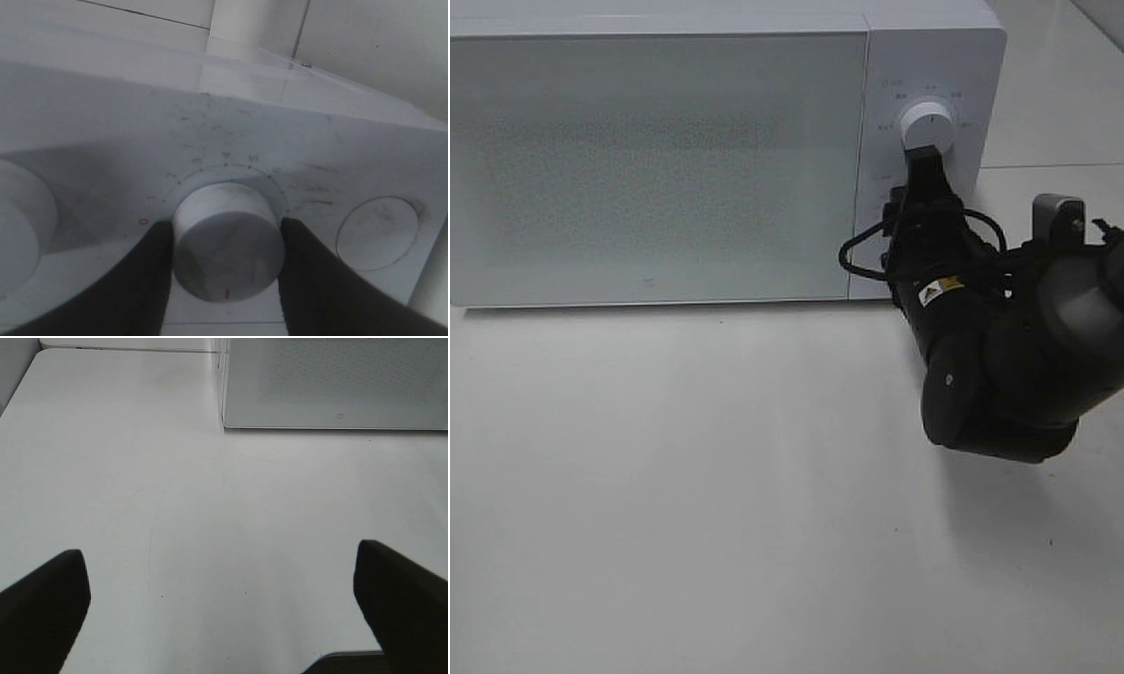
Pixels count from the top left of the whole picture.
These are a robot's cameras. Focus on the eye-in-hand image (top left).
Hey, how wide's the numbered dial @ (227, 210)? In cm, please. 3.3 centimetres
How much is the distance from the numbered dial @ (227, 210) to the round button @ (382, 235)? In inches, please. 2.9 inches
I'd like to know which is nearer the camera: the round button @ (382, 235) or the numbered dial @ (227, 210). the numbered dial
